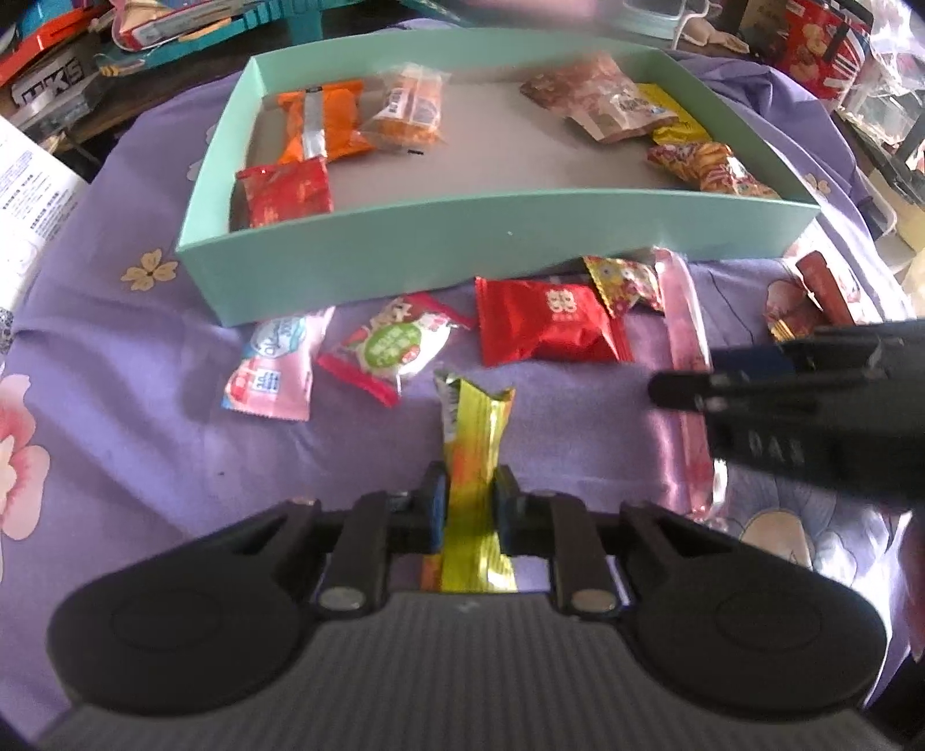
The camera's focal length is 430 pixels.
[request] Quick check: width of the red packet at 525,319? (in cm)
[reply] It's about 3.7 centimetres across.
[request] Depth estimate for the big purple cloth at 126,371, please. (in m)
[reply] The depth is 0.170 metres.
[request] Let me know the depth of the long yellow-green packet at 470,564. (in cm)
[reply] Close to 12.8 centimetres.
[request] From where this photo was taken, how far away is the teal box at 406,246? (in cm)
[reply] Close to 17.7 centimetres.
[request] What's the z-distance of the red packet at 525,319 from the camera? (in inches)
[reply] 7.5 inches.
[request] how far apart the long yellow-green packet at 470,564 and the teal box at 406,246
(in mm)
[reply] Just about 128 millimetres.
